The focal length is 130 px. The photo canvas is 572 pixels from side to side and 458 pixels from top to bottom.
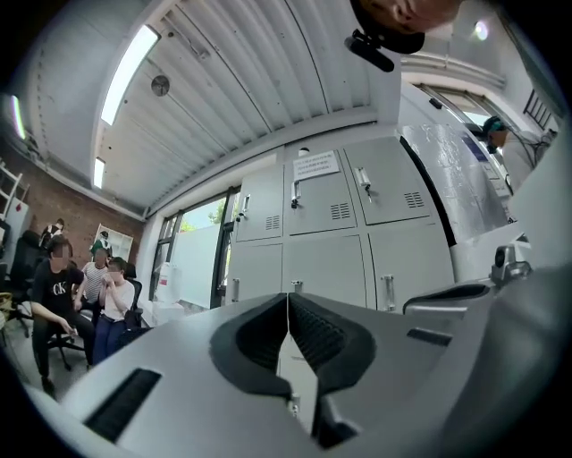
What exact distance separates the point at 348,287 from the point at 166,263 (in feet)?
5.534

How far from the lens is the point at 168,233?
106.57 inches

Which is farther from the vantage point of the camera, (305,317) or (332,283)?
(332,283)

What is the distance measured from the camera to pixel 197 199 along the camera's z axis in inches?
92.94

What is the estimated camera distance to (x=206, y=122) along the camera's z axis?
128.1 cm

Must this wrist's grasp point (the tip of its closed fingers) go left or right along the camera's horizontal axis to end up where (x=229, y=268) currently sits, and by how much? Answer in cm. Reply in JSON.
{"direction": "left", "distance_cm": 28.3}

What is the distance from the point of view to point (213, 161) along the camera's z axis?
6.206 ft

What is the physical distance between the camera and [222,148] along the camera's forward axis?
1696 mm

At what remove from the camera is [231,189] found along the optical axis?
204.4cm

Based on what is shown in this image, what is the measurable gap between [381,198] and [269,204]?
48.6cm

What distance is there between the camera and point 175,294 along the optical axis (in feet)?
3.619

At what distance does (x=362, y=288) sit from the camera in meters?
0.372

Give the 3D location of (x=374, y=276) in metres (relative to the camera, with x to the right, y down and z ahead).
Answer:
(0.281, 0.158, 0.371)

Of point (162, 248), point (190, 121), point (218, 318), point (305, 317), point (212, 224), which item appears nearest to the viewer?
point (218, 318)

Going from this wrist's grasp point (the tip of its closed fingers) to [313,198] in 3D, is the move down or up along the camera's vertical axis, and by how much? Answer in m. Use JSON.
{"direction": "up", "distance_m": 0.180}

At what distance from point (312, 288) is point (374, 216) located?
1.107 ft

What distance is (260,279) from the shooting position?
52.4cm

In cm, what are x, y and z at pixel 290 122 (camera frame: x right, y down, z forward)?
(5.9, -127.4, 139.4)

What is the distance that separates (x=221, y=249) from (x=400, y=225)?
1.860 metres

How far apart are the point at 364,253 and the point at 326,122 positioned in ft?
4.864

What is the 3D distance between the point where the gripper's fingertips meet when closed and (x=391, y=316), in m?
0.075

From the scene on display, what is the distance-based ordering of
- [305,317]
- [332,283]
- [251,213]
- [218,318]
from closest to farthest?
[218,318], [305,317], [332,283], [251,213]

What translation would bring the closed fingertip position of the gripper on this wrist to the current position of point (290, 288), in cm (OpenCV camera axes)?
(0.6, 16.7, 35.2)

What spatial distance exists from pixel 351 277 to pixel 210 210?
250.1 cm

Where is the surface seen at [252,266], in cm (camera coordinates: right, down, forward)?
(-14.6, 16.7, 56.2)
